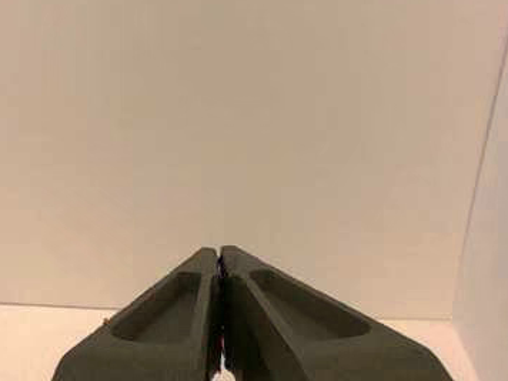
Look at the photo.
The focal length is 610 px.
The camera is 45.8 centimetres above the shelf.
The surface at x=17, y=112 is 23.5 centimetres above the shelf.
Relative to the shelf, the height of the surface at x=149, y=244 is 9.0 centimetres.
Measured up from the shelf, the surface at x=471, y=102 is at 25.7 centimetres.
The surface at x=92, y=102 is 24.7 centimetres above the shelf.
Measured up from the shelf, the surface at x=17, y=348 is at 0.0 centimetres.
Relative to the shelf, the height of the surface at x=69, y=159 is 18.6 centimetres.
